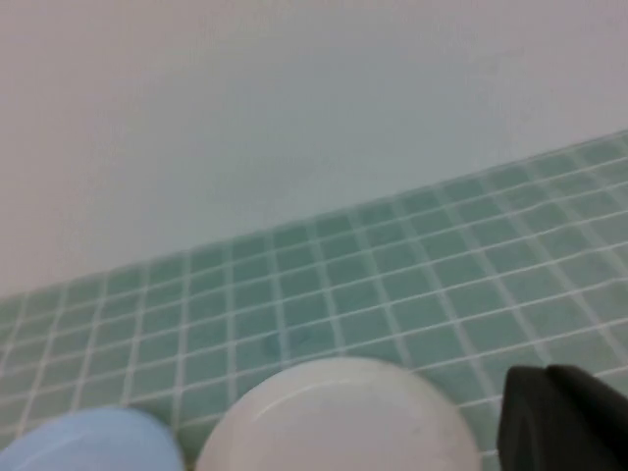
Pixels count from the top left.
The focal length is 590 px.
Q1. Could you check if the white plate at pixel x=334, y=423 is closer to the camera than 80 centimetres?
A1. yes

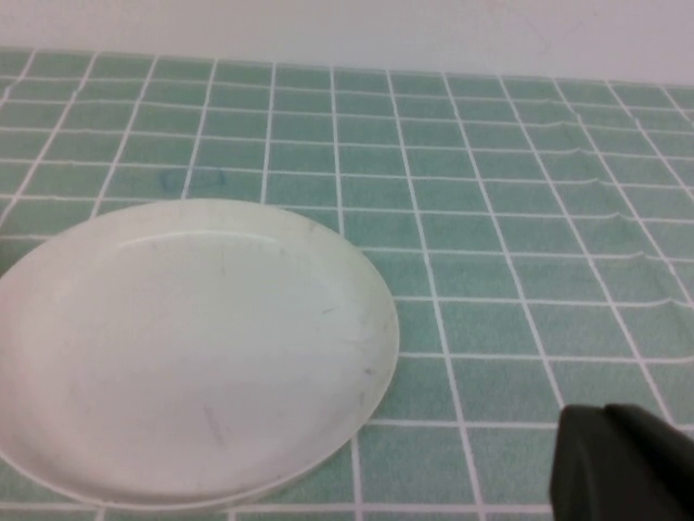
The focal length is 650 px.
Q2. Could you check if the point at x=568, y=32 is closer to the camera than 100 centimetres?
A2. yes

